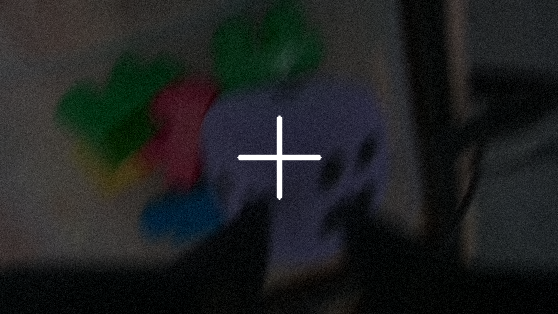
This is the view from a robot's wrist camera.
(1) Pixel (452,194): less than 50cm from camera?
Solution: Yes
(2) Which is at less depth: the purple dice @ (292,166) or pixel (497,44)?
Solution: The purple dice @ (292,166)
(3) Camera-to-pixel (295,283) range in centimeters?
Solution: Around 26.7cm
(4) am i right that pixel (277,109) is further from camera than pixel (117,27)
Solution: No
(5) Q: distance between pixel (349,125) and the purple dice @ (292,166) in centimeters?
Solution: Around 3.0cm
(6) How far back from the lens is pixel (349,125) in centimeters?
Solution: Around 11.9cm
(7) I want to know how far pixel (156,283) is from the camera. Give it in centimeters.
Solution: Around 3.5cm
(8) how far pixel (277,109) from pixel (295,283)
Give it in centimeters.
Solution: Around 20.2cm
